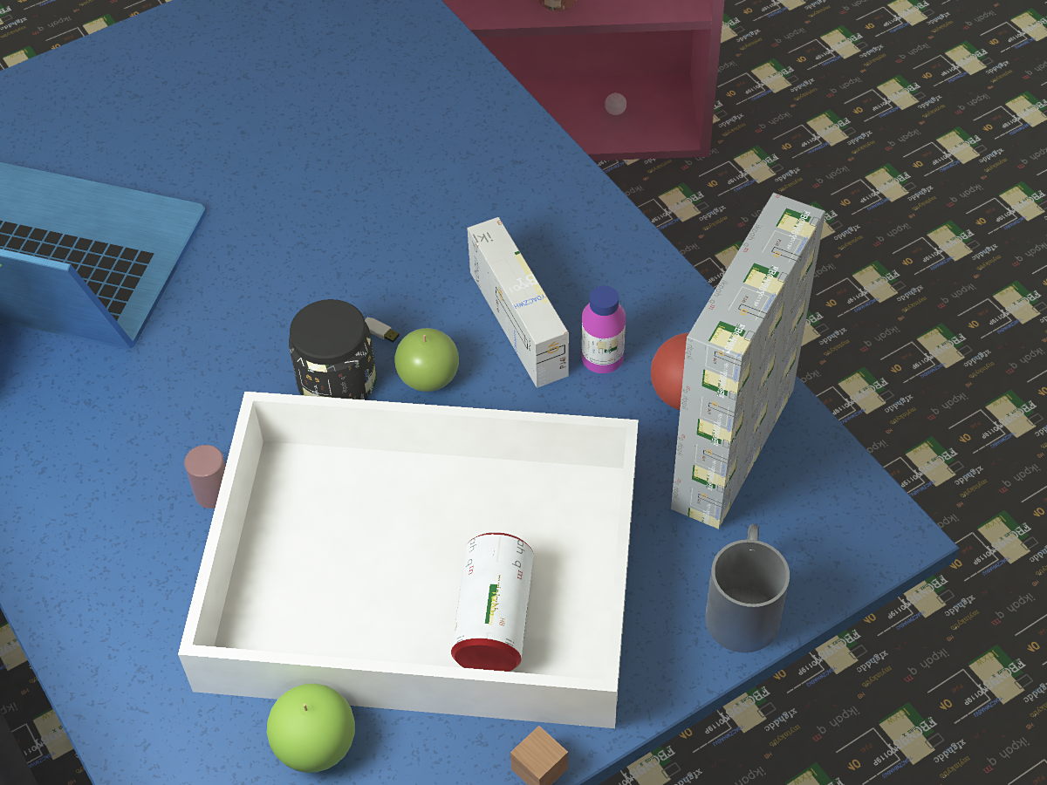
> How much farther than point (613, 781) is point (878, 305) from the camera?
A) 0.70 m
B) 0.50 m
B)
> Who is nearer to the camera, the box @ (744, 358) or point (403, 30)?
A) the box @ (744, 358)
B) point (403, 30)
A)
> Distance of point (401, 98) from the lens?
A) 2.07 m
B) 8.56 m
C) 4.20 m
A)
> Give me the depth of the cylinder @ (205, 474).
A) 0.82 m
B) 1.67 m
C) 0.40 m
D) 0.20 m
B)
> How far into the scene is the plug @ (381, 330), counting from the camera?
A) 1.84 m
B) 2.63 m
A)
